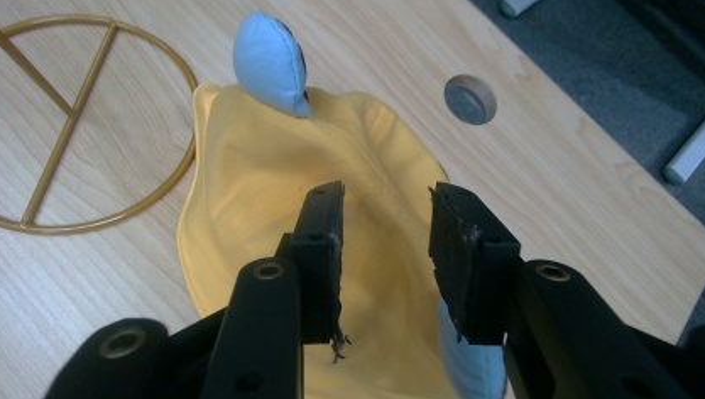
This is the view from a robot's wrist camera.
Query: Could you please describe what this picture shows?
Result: A black robot gripper is held above a wooden table where a soft yellow cloth lies with blue padded pieces at its edges, next to a gold-coloured wire ring.
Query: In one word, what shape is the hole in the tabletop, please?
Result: Round
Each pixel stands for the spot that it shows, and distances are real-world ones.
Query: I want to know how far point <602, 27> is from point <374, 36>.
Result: About 140.4 centimeters.
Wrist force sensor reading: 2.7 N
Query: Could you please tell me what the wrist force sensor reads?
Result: 2.7 N
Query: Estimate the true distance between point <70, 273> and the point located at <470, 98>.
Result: About 31.8 centimeters.
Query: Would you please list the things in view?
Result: A yellow cloth, blue padded pieces, a gold-coloured wire frame, a wooden table with a hole, and a black gripper.
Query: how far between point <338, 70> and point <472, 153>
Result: About 12.9 centimeters.
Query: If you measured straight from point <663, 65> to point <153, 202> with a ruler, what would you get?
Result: About 172.4 centimeters.
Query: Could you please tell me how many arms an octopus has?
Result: Eight arms
